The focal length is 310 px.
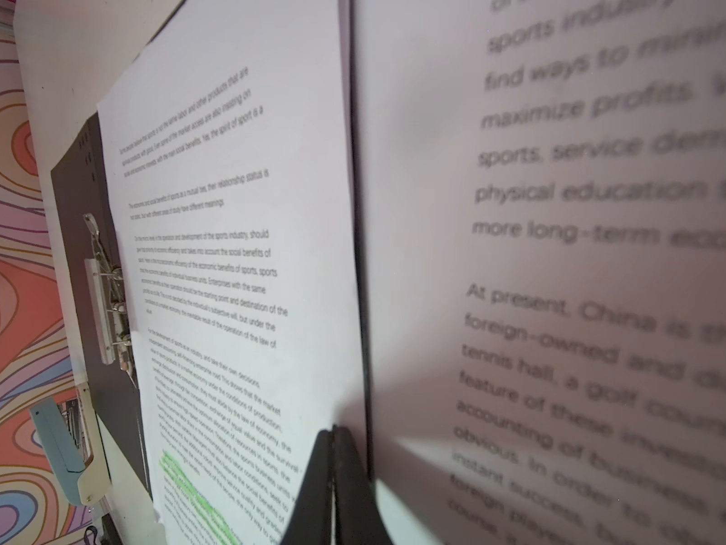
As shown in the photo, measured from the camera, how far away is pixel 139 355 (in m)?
0.21

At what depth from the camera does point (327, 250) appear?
3.49 inches

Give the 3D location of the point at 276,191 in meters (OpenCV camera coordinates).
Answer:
(-0.029, -0.025, 0.097)

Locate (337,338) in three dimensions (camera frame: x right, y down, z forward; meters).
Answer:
(-0.008, 0.019, 0.092)

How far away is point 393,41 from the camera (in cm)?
7.0

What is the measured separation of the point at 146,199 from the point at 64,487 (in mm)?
464

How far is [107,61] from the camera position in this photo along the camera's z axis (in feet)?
0.60

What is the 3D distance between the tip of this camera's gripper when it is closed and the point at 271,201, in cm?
7.5

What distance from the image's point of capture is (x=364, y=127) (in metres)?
0.08

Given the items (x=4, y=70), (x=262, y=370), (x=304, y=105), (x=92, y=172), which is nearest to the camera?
(x=304, y=105)

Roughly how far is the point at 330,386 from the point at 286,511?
2.57 inches

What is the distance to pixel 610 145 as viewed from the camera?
5.3cm

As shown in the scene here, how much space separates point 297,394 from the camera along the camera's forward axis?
0.352 ft

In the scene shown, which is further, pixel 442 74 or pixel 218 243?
pixel 218 243

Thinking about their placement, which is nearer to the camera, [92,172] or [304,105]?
[304,105]

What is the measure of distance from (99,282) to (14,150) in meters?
0.54

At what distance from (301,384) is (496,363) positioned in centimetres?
6.5

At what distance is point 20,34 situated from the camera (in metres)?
0.38

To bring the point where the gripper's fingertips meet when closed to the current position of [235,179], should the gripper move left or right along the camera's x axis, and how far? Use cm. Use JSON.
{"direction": "left", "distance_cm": 3.7}

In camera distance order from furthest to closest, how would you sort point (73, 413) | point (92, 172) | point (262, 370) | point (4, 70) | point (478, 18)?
point (4, 70)
point (73, 413)
point (92, 172)
point (262, 370)
point (478, 18)

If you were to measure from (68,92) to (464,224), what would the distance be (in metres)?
0.38

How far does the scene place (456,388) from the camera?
74 millimetres

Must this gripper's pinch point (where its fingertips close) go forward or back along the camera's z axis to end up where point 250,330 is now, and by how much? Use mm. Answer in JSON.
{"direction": "forward", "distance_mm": 24}

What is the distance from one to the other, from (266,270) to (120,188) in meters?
0.16

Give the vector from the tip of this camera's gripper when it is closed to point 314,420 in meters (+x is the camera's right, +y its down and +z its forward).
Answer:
(-0.006, -0.002, 0.010)

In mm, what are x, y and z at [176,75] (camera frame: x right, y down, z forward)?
(-82, -81, 125)

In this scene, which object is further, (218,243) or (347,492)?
(218,243)
